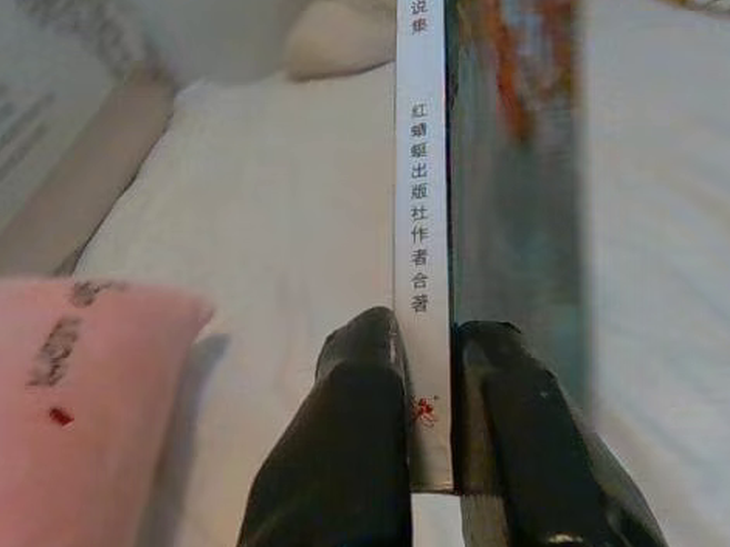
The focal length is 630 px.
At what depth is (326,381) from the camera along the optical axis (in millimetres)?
74

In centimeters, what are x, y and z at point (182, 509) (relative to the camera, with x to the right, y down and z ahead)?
(-10.2, 13.2, 35.3)

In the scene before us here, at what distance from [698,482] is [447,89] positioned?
0.263m

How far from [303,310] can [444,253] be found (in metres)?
0.405

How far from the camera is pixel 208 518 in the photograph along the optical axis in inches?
13.51

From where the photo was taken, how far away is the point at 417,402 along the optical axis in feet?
0.280

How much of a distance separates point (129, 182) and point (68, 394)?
59.7 cm

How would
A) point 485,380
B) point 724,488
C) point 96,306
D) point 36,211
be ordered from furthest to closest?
point 36,211
point 96,306
point 724,488
point 485,380

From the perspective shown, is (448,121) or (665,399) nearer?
(448,121)

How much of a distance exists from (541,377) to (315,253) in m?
0.488

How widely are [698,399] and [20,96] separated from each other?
763 millimetres

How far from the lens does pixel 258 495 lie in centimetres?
6.6

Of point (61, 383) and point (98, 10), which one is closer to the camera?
point (61, 383)

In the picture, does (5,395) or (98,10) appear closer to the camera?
(5,395)

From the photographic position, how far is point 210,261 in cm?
59.6

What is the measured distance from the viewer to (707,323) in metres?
0.360

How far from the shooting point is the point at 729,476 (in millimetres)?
279

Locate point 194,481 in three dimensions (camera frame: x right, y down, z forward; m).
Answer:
(-0.099, 0.121, 0.368)

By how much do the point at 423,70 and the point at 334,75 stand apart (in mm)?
921

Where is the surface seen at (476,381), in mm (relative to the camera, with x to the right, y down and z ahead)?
(13, 13, 75)

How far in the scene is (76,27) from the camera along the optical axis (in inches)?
36.34

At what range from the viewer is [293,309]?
493mm

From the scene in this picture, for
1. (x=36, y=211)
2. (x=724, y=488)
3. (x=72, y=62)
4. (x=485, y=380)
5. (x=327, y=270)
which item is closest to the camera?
(x=485, y=380)
